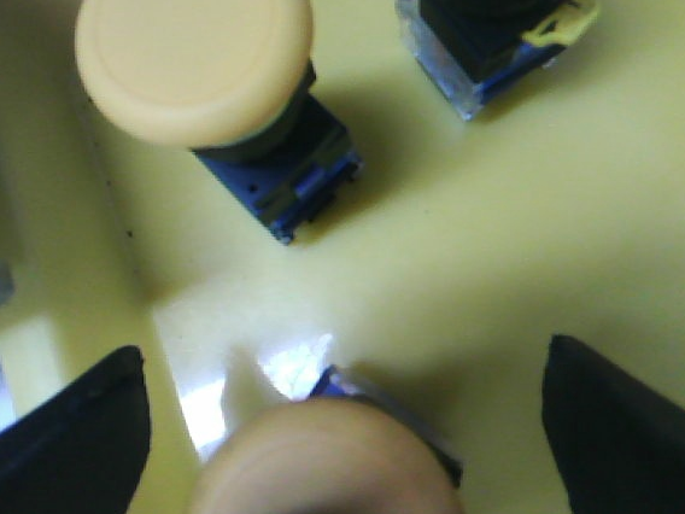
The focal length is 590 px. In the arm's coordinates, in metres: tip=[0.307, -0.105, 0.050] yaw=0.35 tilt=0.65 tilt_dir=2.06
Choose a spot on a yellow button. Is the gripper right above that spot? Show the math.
Yellow button: at (194, 36)
Going straight down, the gripper lands at: (357, 388)
Offset right in the picture ≈ -0.019 m
Offset up in the picture ≈ 0.052 m
Picture right, in the arm's axes = (cos(yaw), sin(yaw)) = (cos(0.35), sin(0.35)) = (0.939, 0.343)
Picture up, in the arm's axes = (-sin(yaw), cos(yaw)) = (-0.343, 0.939)
Move = offset right × picture right + offset up × picture up = -0.019 × (0.939, 0.343) + 0.052 × (-0.343, 0.939) = (-0.036, 0.042) m
New position = tip + move = (0.307, -0.105) + (-0.036, 0.042) = (0.271, -0.063) m
Length of the move = √((-0.036)² + 0.042²) = 0.055 m
Lined up (within 0.02 m)? 0.055 ≥ 0.02, so no
